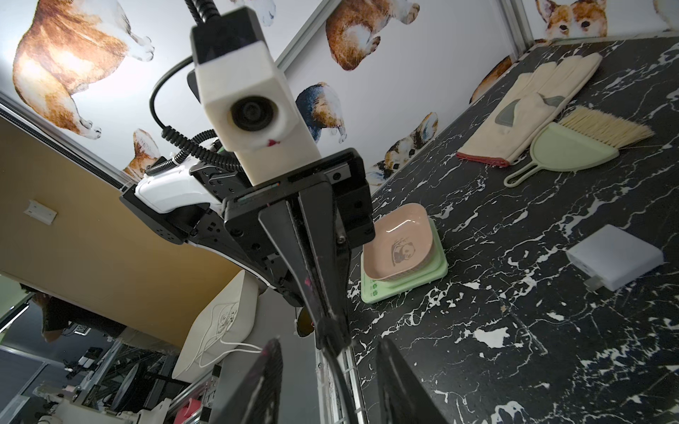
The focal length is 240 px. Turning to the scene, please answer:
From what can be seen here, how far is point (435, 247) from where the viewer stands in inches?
16.30

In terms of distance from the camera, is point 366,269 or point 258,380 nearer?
point 258,380

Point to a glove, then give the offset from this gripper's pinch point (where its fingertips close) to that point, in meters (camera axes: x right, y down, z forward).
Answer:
[532, 106], offset (0.400, -0.251, 0.372)

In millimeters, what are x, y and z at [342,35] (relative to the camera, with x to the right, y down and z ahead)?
(33, -421, 597)

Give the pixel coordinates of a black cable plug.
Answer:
(331, 335)

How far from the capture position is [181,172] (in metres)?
0.292

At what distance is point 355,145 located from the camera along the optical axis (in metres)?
0.738

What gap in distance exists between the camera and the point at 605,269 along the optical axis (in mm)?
260

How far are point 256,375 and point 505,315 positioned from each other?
369 mm

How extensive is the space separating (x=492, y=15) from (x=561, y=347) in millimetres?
722

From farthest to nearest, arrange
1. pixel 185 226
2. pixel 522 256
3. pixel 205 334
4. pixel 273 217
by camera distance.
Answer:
pixel 205 334, pixel 185 226, pixel 522 256, pixel 273 217

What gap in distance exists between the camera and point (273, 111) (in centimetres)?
10.0

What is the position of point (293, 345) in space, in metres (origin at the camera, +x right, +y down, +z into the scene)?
(-0.090, 0.302, 0.590)

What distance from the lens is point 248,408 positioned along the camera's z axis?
60 mm

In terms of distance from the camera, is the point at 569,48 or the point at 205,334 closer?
the point at 569,48

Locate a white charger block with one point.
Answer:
[617, 257]

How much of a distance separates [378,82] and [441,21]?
0.200m

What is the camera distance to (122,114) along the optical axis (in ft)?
2.050

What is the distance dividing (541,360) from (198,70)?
1.316 feet

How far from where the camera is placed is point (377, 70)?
643 mm
